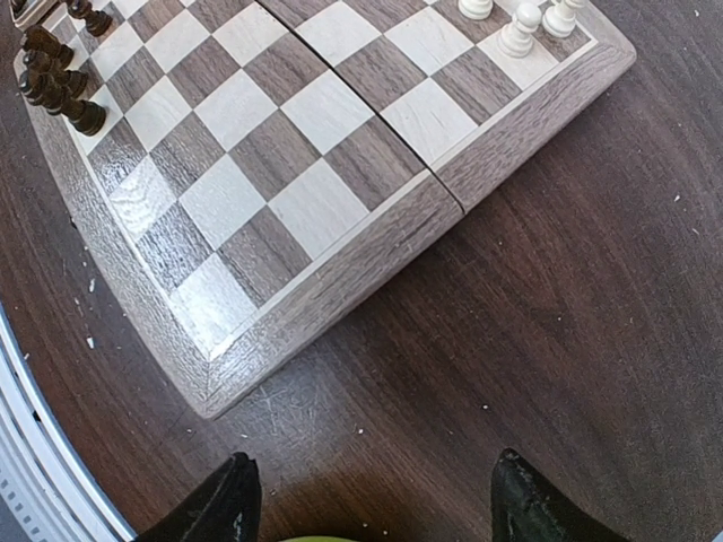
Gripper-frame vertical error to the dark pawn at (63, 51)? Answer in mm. Up 144 mm
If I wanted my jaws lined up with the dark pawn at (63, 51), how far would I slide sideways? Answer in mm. Left 182 mm
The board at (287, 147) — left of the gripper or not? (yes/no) Yes
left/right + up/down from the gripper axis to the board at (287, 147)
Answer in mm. Left 35 mm / up 72 mm
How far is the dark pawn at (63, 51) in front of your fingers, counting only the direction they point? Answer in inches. 5.0 in
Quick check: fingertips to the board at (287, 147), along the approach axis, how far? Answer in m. 0.096 m
